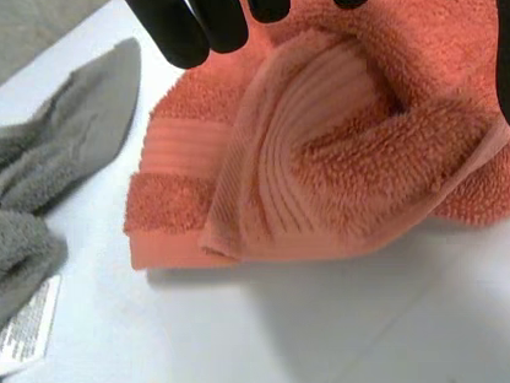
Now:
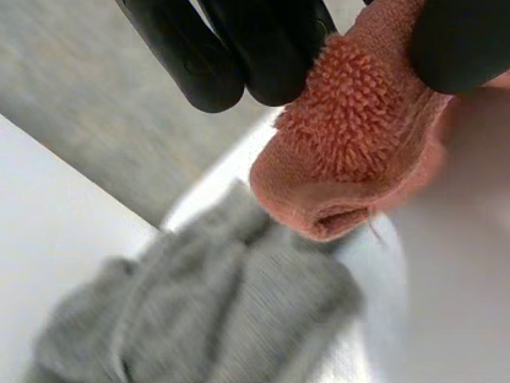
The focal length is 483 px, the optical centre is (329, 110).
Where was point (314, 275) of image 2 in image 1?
[0, 235]
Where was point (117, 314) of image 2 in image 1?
out of view
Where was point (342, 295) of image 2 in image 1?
[32, 253]
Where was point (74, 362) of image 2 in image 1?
out of view
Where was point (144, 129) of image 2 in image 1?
out of view
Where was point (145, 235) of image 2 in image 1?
out of view
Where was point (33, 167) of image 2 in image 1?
out of view
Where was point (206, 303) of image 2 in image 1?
out of view
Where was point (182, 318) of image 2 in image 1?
out of view
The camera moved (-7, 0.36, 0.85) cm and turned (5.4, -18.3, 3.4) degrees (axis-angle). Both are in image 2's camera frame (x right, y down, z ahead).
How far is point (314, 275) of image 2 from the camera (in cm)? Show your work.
Same point in image 1: (0, 235)
Lens distortion: small
Without the rotation = (0, 235) rotated by (-5.4, 18.3, -3.4) degrees = (193, 277)
Parallax in x = 193 - 314 = -121 px
Pixels from centre = 193 - 329 = -136 px
Depth = (focal length * move right - pixels from centre * move ahead) / parallax = (483 * (-7) - (-136) * 0.85) / (-121) = (-3381 - (-115.6)) / (-121) = -3265.4 / (-121) = 27.0 cm
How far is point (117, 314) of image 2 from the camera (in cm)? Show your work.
Same point in image 1: out of view, so can't triangulate
Depth by eye: about 30.8 cm
